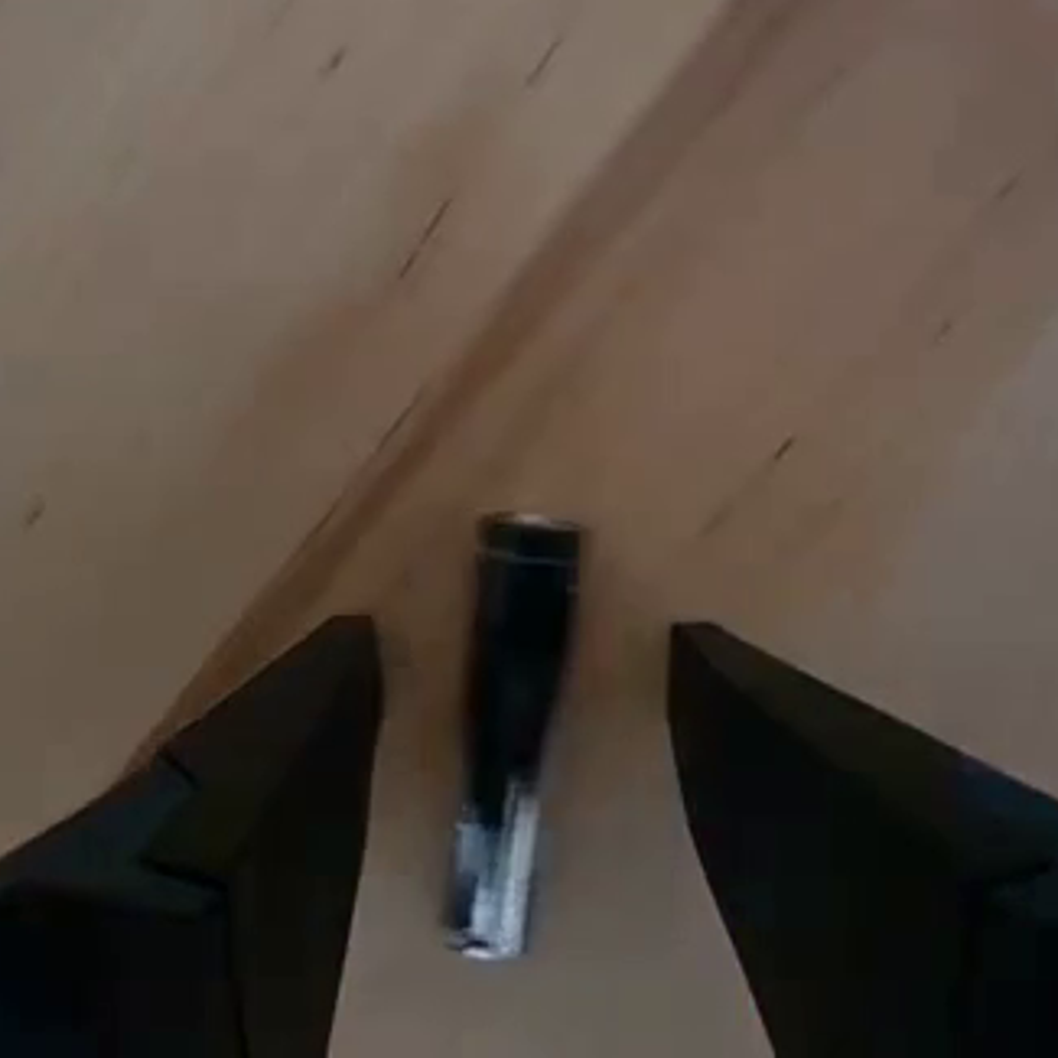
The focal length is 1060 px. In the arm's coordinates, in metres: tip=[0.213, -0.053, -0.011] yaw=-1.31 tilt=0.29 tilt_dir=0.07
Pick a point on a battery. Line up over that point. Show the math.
Battery: pixel (512, 727)
Where the gripper would land: (514, 667)
Error right in the picture ≈ 0.000 m
Error up in the picture ≈ -0.005 m
Picture right, in the arm's axes = (cos(yaw), sin(yaw)) = (cos(-1.31), sin(-1.31)) = (0.258, -0.966)
Picture up, in the arm's axes = (-sin(yaw), cos(yaw)) = (0.966, 0.258)
Move = error right × picture right + error up × picture up = 0.000 × (0.258, -0.966) + (-0.005) × (0.966, 0.258) = (-0.005, -0.001) m
New position = tip + move = (0.213, -0.053) + (-0.005, -0.001) = (0.208, -0.054) m
Distance to move = √((-0.005)² + (-0.001)²) = 0.005 m
Lined up already (within 0.02 m)? 0.005 < 0.02, so yes
